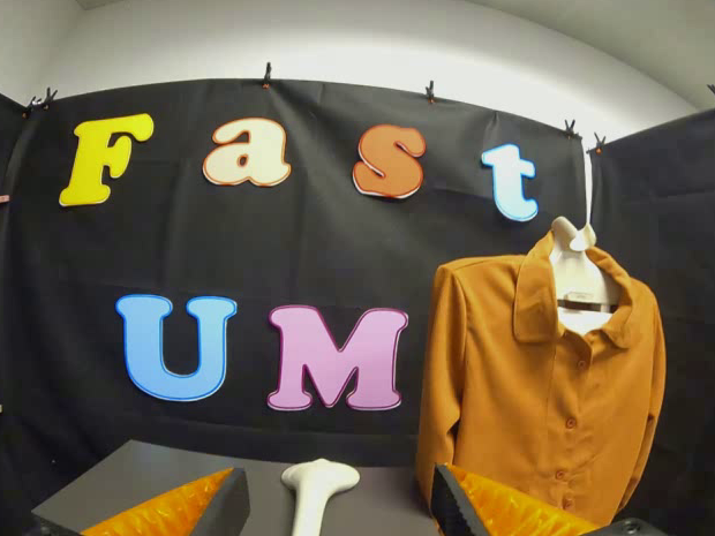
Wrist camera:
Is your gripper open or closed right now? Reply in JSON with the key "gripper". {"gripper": "open"}
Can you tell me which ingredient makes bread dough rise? Yeast
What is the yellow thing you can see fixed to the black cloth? A letter F
Depth to the orange button-up shirt at (543, 389), please. About 17.4 inches.
The point at (144, 386) and the orange button-up shirt at (543, 389): distance? About 35.6 inches.
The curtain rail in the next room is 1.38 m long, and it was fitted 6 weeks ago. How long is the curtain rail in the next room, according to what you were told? 1.38 m
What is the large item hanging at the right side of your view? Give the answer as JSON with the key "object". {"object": "shirt"}
